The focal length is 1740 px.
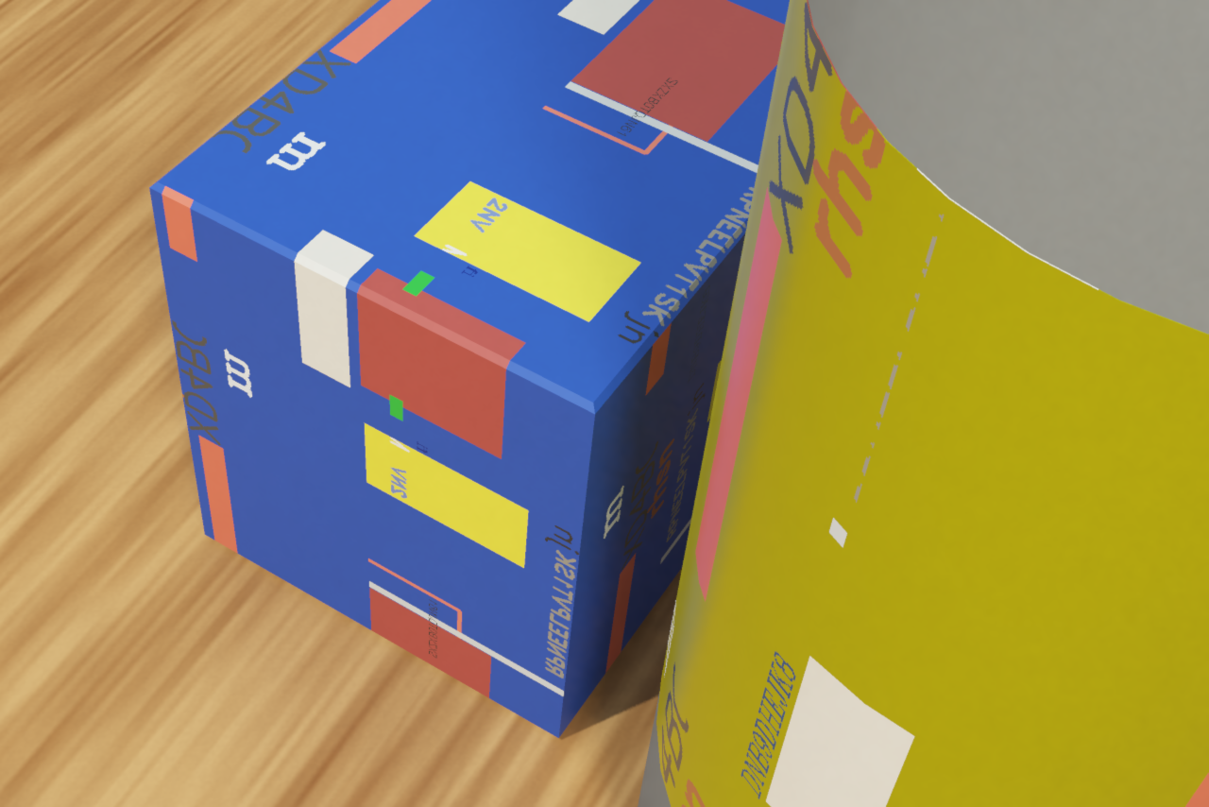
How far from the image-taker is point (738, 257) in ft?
0.741

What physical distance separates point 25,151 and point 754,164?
16.6 centimetres

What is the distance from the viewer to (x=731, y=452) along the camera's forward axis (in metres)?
0.163

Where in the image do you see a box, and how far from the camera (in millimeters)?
(473, 319), 209 millimeters

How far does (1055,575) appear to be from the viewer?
0.131 meters

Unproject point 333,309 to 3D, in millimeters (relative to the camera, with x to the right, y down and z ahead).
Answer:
(-34, -12, 216)

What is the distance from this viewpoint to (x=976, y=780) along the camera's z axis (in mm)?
153

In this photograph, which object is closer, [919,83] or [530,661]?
[919,83]

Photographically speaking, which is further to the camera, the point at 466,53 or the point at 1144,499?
the point at 466,53

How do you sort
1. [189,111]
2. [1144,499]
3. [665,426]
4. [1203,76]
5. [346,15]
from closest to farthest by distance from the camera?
[1203,76]
[1144,499]
[665,426]
[189,111]
[346,15]

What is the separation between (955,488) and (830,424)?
1.3 cm

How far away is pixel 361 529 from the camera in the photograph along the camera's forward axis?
0.248 metres

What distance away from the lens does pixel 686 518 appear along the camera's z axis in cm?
26.6

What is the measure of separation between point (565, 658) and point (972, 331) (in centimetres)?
13.0

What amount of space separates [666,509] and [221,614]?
0.072 meters

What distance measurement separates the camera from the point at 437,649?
10.19 inches

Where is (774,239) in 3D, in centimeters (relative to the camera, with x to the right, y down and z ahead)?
(1.4, -1.3, 14.2)

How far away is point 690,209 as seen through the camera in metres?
0.225
